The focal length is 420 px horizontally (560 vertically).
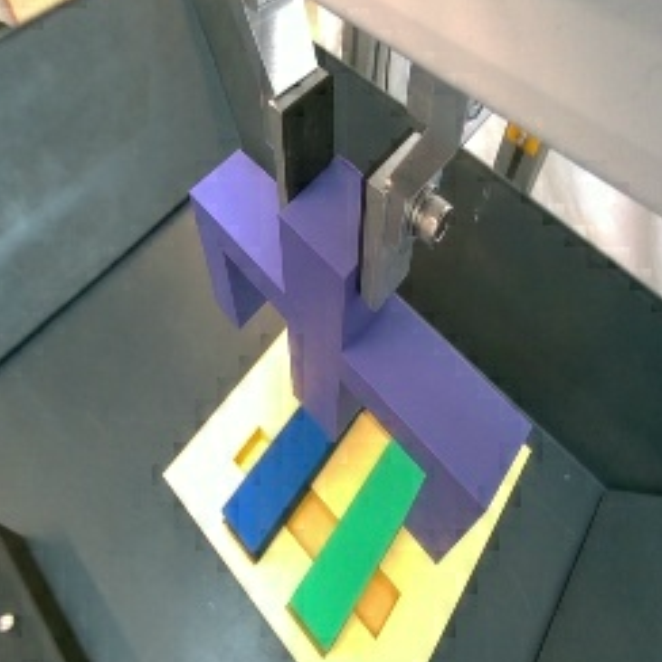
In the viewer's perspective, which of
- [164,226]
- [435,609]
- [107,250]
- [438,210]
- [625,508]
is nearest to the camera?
[438,210]

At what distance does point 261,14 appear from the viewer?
4.62 inches

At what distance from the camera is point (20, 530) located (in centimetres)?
38.2

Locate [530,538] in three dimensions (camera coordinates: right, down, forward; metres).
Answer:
(0.189, 0.148, 0.404)

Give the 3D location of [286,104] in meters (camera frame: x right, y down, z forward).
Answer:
(-0.014, -0.052, 0.129)

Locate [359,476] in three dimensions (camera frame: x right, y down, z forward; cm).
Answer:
(2.4, 9.4, 36.4)

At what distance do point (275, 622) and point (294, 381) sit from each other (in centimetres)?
17.4

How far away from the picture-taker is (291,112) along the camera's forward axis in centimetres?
13.1

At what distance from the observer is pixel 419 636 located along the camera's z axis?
1.042ft

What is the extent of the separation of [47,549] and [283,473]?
236 mm

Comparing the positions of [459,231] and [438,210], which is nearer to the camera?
[438,210]

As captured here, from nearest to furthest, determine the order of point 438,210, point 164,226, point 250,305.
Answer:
point 438,210
point 250,305
point 164,226

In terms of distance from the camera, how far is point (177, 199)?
1.786 ft

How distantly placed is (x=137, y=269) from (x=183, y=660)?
1.078 ft

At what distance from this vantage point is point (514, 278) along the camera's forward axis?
39.7 cm

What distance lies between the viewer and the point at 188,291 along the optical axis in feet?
1.636

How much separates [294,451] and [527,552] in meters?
0.236

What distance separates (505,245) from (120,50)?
47.4 centimetres

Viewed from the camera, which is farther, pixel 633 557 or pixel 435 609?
pixel 633 557

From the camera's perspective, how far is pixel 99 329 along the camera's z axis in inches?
18.60

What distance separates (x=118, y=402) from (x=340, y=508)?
0.832 ft

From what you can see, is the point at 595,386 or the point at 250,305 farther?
the point at 595,386

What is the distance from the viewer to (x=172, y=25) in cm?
53.4
